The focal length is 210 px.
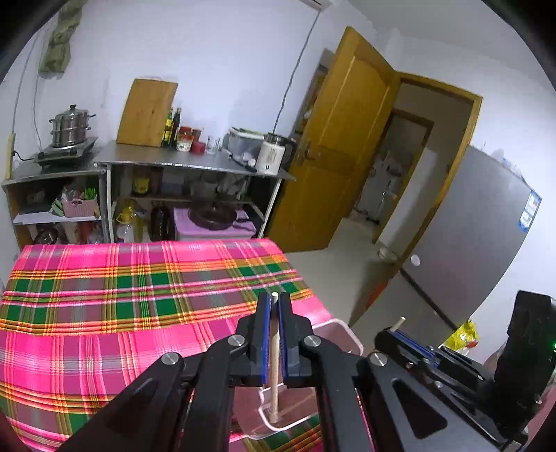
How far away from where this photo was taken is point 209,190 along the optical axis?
142.0 centimetres

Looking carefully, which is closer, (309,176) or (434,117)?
(309,176)

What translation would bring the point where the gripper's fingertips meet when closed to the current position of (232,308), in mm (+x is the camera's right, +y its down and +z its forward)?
(-85, 93, 267)

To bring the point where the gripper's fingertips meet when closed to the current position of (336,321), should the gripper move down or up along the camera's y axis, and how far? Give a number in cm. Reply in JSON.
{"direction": "down", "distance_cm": 7.2}

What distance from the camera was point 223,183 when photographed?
1.45 meters

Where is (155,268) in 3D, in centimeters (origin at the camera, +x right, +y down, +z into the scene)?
(-25.8, 5.5, 40.7)

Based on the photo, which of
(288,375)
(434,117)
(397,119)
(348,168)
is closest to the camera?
(288,375)

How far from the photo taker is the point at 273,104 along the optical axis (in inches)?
54.35

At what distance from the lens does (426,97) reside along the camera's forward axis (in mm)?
1871

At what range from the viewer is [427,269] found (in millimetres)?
877

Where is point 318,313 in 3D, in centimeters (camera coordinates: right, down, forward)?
(9.5, 15.8, 45.6)

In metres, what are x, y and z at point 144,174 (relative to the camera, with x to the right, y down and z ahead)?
(-0.842, -0.440, 1.132)

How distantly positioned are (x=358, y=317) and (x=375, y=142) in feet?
4.99

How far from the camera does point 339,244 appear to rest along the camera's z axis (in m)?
2.47

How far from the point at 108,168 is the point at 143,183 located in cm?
41.1

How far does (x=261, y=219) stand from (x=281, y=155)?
1.572ft

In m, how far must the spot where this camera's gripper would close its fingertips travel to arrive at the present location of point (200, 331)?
0.27

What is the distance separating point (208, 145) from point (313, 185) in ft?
2.71

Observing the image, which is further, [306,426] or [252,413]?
[306,426]

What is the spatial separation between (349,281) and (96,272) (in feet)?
6.35

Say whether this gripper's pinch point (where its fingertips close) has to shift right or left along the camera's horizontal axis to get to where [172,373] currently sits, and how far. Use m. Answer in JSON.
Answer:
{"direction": "left", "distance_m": 0.035}

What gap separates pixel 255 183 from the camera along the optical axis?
1644 millimetres

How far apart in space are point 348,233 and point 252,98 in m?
2.19

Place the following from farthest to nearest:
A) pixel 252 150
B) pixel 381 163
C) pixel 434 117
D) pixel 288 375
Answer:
pixel 381 163 → pixel 434 117 → pixel 252 150 → pixel 288 375

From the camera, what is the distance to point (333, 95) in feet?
3.79

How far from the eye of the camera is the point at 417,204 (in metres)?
2.35

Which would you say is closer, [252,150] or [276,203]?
[252,150]
